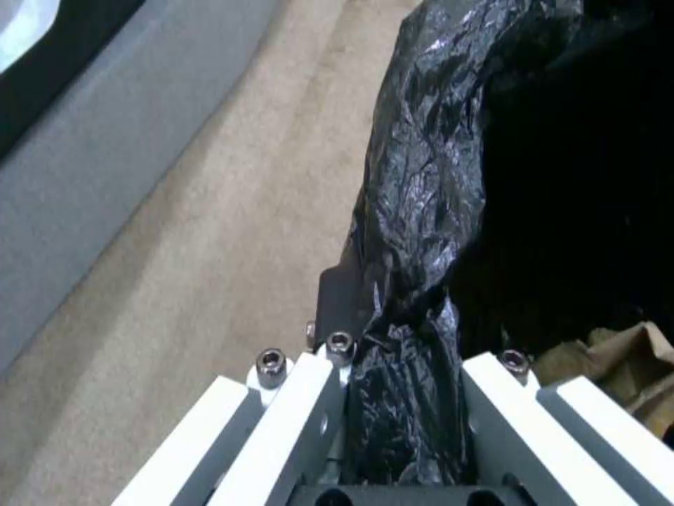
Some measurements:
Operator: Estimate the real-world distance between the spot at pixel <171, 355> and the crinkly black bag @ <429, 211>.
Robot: The estimated distance from the crinkly black bag @ <429, 211> to the spot at pixel <171, 355> is 0.435 m.
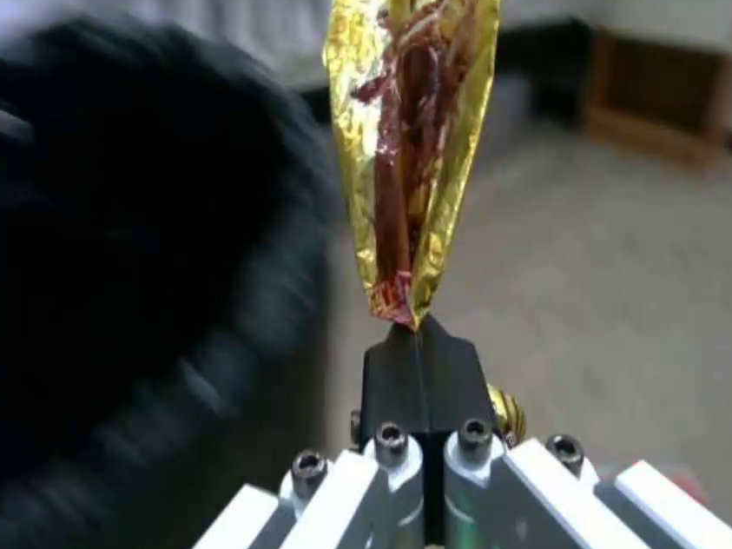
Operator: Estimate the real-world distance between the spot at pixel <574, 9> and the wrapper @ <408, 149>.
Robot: The estimated distance from the wrapper @ <408, 149> to the spot at pixel <574, 9> is 1.401 m.
